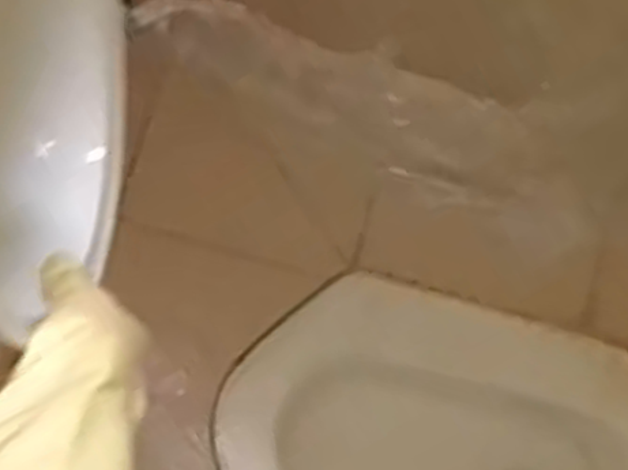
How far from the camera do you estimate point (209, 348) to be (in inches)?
49.97

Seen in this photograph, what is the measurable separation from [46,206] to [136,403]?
166 mm

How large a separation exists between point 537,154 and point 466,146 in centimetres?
6.4

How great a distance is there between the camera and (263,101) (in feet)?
4.22

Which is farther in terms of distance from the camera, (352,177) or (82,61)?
(352,177)

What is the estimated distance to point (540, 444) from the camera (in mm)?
1336

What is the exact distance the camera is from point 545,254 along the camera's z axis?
1354 millimetres

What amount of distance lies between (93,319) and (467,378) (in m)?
0.86

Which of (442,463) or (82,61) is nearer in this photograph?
(82,61)

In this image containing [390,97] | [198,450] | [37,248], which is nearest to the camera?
[37,248]

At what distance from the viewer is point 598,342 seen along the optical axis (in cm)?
129.9

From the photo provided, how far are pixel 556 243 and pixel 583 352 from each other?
0.500 feet

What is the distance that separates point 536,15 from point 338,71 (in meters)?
0.19

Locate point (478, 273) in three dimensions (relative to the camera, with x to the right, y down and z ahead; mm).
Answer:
(215, 51, 1370)

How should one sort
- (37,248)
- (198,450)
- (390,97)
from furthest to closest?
(198,450)
(390,97)
(37,248)

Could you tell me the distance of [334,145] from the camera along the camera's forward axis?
1325 mm

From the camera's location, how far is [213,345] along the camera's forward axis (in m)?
1.27

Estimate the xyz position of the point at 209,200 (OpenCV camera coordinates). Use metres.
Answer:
(-0.131, -0.042, 1.292)

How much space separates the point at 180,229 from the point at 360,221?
0.24 meters

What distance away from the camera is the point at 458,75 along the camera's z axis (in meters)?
0.86

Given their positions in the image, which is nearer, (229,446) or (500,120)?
(500,120)

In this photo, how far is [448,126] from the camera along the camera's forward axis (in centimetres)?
80.3

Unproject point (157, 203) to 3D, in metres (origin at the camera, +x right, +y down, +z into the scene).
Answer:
(-0.193, -0.038, 1.269)
